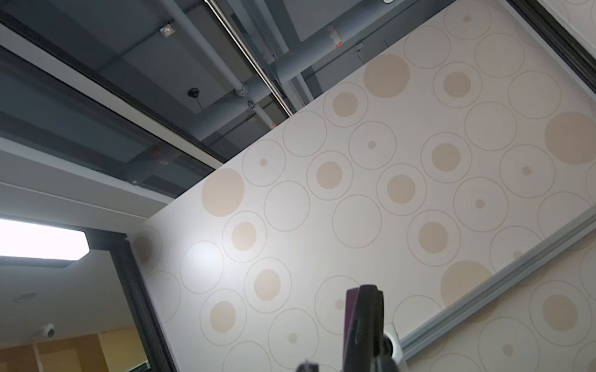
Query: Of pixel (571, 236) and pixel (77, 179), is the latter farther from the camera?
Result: yep
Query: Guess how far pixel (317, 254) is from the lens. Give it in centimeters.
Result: 75.7cm from the camera.
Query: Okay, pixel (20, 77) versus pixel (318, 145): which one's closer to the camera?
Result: It looks like pixel (318, 145) is nearer.
